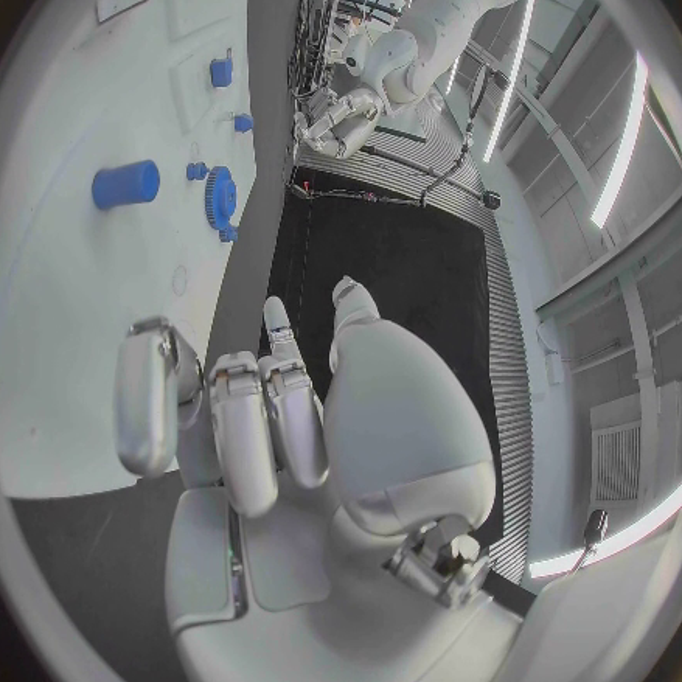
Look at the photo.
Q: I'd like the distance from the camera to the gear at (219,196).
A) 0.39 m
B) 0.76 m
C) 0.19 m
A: C)
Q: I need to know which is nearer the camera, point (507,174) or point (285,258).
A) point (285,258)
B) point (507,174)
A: A)
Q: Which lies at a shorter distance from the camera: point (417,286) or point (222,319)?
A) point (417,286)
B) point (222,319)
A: B)
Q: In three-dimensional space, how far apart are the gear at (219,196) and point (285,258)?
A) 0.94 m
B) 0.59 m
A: A)
